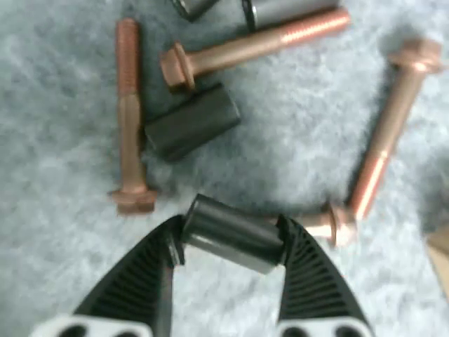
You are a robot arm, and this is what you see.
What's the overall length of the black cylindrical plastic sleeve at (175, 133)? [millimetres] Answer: Around 34 millimetres
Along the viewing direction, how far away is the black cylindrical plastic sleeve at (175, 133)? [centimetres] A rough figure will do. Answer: Around 12 centimetres
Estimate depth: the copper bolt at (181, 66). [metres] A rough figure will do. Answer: Around 0.11 metres
